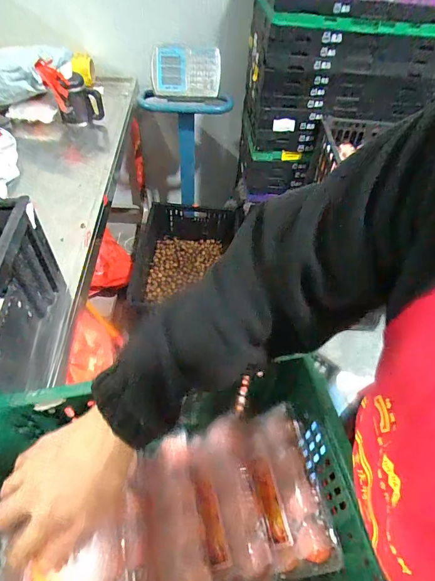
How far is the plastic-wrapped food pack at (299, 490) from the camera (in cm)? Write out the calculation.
Edge pixels: (280, 403), (305, 578)
Real span ~ 23.4 cm
Span in the image = sqrt((305 - 280)**2 + (578 - 403)**2) = 177 px
Focal length ~ 360 px
Distance = focal length * real span / span in the image = 360 * 23.4 / 177 = 47.6 cm
